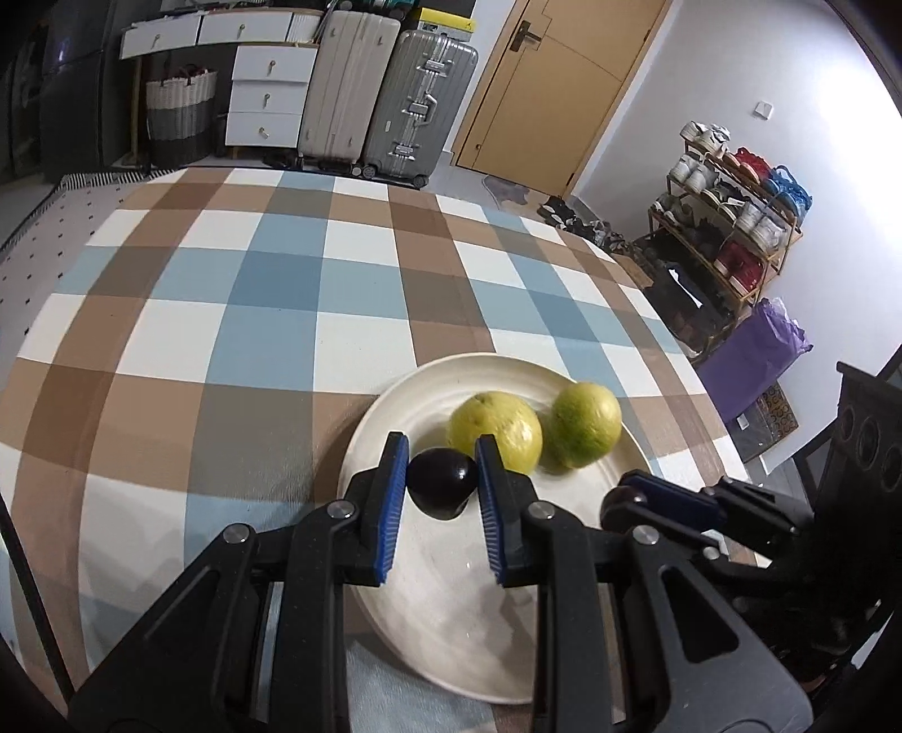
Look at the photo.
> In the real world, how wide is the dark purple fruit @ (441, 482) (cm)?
2.4 centimeters
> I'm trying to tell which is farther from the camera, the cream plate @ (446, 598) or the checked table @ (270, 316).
the checked table
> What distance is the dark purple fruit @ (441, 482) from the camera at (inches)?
4.3 inches
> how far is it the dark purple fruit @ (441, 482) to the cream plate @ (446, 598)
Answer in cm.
7.5 centimeters
